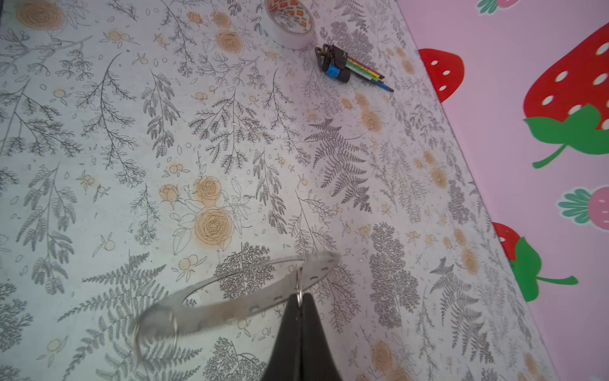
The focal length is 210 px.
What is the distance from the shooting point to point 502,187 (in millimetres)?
448

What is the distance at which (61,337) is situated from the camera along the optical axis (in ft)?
0.555

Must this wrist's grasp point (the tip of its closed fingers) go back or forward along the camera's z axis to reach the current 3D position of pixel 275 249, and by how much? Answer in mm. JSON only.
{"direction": "forward", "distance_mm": 159}

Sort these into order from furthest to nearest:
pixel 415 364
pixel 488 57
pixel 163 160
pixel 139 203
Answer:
pixel 488 57
pixel 415 364
pixel 163 160
pixel 139 203

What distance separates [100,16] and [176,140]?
17.6 centimetres

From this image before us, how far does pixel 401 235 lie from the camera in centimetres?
33.5

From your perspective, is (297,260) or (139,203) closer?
(139,203)

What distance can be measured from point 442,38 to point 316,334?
684mm

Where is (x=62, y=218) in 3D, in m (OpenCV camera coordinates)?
(-0.214, 0.028, 0.191)

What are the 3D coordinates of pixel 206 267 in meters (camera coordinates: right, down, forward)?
(-0.098, 0.080, 0.222)

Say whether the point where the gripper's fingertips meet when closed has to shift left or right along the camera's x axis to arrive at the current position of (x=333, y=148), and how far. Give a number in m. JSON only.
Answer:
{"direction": "right", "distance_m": 0.052}

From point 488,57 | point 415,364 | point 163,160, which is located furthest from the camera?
point 488,57

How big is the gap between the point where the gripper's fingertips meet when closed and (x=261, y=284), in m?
0.158

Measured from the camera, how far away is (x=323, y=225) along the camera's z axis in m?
0.288

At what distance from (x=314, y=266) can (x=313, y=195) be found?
0.087 meters

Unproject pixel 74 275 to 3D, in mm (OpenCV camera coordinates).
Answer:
(-194, 73, 183)

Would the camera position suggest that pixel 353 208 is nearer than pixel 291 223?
No

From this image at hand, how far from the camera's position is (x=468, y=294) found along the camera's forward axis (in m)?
0.351

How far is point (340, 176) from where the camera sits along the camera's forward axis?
0.325 m

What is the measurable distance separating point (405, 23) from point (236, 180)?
2.010ft

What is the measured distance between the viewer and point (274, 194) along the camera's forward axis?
0.905 feet

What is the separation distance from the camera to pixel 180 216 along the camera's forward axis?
8.95 inches

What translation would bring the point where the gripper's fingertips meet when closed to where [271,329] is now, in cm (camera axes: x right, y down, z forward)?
(-3.1, 9.2, 13.2)

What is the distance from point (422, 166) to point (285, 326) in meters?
0.414

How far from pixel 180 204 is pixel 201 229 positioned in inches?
1.35

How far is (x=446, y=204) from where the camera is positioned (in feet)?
1.309

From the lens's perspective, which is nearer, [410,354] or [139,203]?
[139,203]
